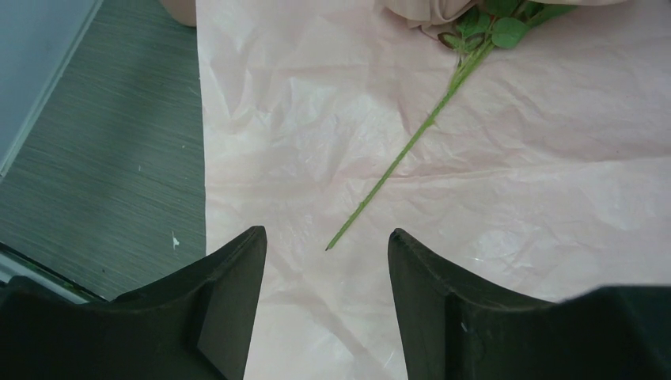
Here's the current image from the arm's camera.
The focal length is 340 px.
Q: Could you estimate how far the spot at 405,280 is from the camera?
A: 11.6 cm
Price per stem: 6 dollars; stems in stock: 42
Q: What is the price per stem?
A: 6 dollars
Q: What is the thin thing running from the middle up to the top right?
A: A green stem with leaves
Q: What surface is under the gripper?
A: A sheet of pale pink paper is spread over a grey, wood-grained surface.
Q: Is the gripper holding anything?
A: No, its two black fingers are open and empty.
